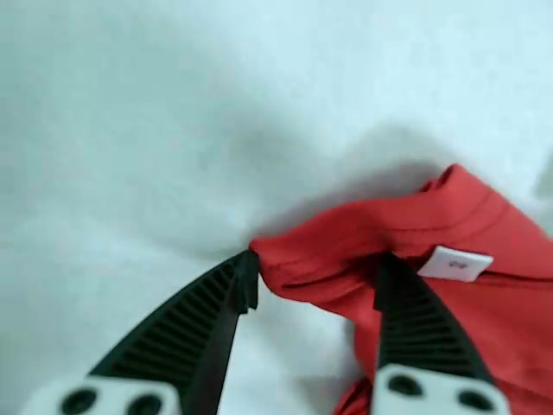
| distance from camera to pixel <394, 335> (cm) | 9.0 |
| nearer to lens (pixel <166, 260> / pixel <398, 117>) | pixel <398, 117> |
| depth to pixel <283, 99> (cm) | 9.5 |
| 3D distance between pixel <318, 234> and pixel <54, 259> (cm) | 8.0 |
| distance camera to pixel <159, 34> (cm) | 8.7 |
